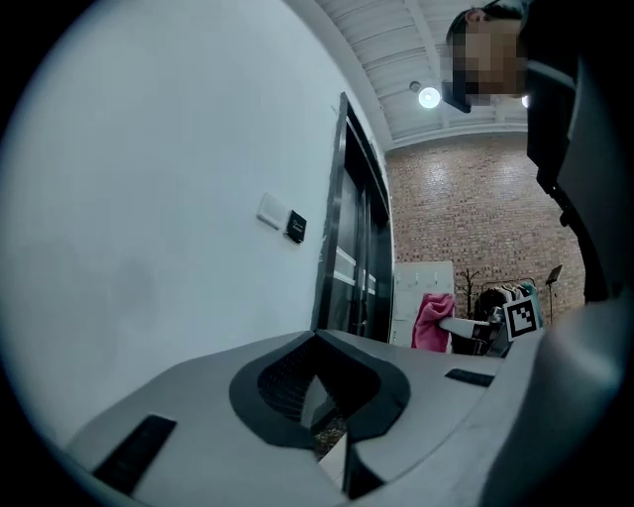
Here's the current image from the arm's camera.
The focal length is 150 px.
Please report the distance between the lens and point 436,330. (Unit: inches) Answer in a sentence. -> The estimated depth of point 436,330 from the camera is 8.6 inches.
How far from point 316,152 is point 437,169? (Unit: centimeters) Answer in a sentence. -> distance from point 437,169 to point 316,152 is roughly 392.4 centimeters
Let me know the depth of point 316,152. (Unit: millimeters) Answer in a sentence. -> Relative to the camera, point 316,152 sits at a depth of 661 millimeters.
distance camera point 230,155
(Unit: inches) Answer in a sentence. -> The distance from the camera to point 230,155 is 12.3 inches.
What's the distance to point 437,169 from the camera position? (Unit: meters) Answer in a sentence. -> Point 437,169 appears at a camera distance of 2.789 meters.
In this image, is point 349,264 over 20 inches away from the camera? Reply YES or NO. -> YES
